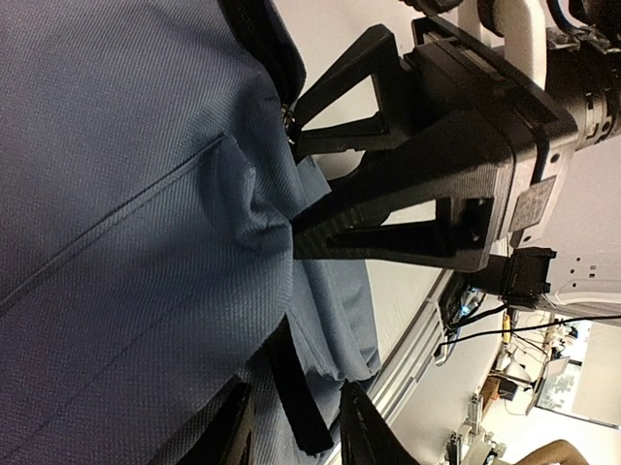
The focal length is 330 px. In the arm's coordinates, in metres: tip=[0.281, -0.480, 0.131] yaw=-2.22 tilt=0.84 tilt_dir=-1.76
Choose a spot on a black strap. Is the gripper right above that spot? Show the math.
Black strap: pixel (311, 435)
Going straight down, the gripper lands at: (303, 393)
Offset right in the image ≈ -0.005 m, ignoring height (the point only appears right of the landing spot because of the viewpoint)
Offset up in the image ≈ -0.009 m
Image right, in the arm's axes = (cos(yaw), sin(yaw)) = (cos(-2.22), sin(-2.22)) = (-0.605, -0.797)
Image up, in the arm's axes = (-sin(yaw), cos(yaw)) = (0.797, -0.605)
Move = offset right × image right + offset up × image up = -0.005 × (-0.605, -0.797) + (-0.009) × (0.797, -0.605) = (-0.004, 0.009) m
Target = tip + move = (0.281, -0.480) + (-0.004, 0.009) = (0.277, -0.471) m
Distance to move = √((-0.004)² + 0.009²) = 0.010 m
Lined up (within 0.02 m)? 0.010 < 0.02, so yes
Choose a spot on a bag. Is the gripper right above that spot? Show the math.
Bag: pixel (153, 188)
Going straight down, the gripper lands at: (303, 393)
Offset right in the image ≈ -0.026 m
Offset up in the image ≈ 0.063 m
Image right, in the arm's axes = (cos(yaw), sin(yaw)) = (cos(-2.22), sin(-2.22)) = (-0.605, -0.797)
Image up, in the arm's axes = (-sin(yaw), cos(yaw)) = (0.797, -0.605)
Move = offset right × image right + offset up × image up = -0.026 × (-0.605, -0.797) + 0.063 × (0.797, -0.605) = (0.066, -0.017) m
Target = tip + move = (0.281, -0.480) + (0.066, -0.017) = (0.347, -0.497) m
Distance to move = √(0.066² + (-0.017)²) = 0.068 m
Lined up (within 0.02 m)? 0.068 ≥ 0.02, so no
